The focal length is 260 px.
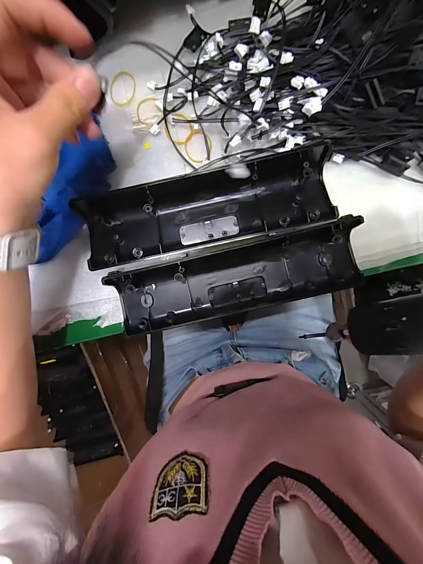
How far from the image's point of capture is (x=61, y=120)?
150 millimetres

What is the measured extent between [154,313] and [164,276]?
4.0 centimetres

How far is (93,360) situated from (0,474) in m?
0.37

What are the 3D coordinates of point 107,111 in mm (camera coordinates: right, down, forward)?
(-106, -174, 263)

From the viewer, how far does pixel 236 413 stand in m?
0.27

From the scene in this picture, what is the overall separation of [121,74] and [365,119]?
24.5cm

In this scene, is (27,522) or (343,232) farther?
(343,232)

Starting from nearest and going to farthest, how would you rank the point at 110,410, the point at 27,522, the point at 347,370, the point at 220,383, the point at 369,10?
1. the point at 27,522
2. the point at 369,10
3. the point at 220,383
4. the point at 110,410
5. the point at 347,370

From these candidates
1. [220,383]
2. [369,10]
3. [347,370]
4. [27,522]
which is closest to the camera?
[27,522]

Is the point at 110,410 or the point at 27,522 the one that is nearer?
the point at 27,522

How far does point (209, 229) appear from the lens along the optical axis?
26.9 centimetres

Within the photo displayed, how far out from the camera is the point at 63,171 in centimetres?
26.5

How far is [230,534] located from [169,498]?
0.162 ft

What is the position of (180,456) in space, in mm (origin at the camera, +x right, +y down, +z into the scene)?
(-26, 148, 218)

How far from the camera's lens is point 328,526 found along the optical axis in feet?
0.47

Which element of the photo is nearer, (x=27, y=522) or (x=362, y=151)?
(x=27, y=522)

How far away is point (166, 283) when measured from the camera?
28.2cm

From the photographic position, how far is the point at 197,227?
0.27 m

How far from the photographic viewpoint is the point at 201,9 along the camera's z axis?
0.26m

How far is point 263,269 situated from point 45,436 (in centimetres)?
118.1

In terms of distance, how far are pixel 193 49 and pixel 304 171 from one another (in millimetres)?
165

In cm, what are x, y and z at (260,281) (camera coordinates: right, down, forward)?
(5.3, 0.0, 27.4)

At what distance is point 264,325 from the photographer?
493 mm
